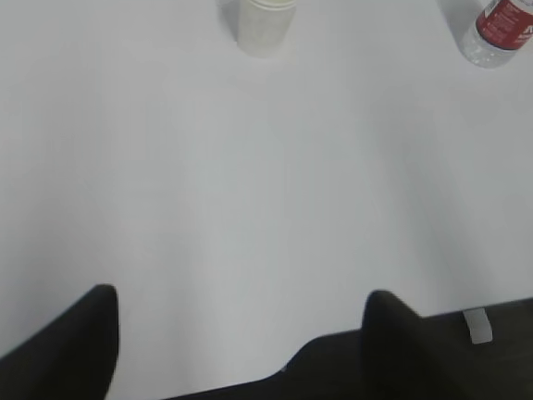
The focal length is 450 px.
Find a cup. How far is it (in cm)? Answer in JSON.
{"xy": [268, 3], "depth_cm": 44.7}
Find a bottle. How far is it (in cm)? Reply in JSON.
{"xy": [502, 28], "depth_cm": 51.6}
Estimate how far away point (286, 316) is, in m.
0.393
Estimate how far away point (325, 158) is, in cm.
47.0
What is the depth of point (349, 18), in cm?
56.6
